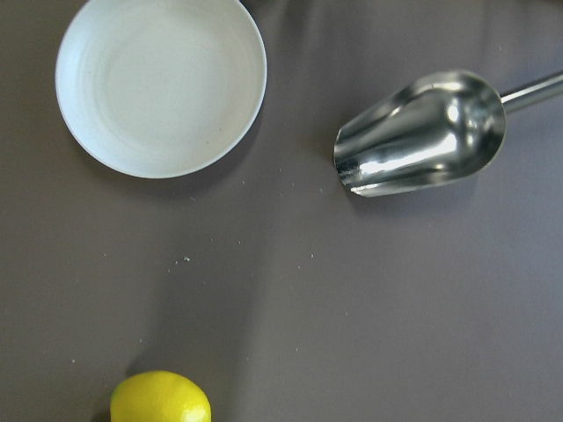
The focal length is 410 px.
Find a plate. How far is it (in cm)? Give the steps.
Location: (161, 78)
Opposite edges: (56, 89), (264, 89)
Span in the image = 264 - 56 = 208 px
Physical span ≈ 19.8 cm
Distance from the camera = focal length × physical span / span in the image = 410 × 19.8 / 208 = 39.0 cm
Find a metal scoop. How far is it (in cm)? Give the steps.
Location: (436, 131)
Opposite edges: (430, 75), (471, 173)
Span in the image = √((471 - 430)² + (173 - 75)²) = 106 px
Physical span ≈ 9.4 cm
Distance from the camera = focal length × physical span / span in the image = 410 × 9.4 / 106 = 36.4 cm
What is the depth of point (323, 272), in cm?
38.3
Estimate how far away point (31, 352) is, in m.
0.38
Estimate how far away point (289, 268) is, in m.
0.39
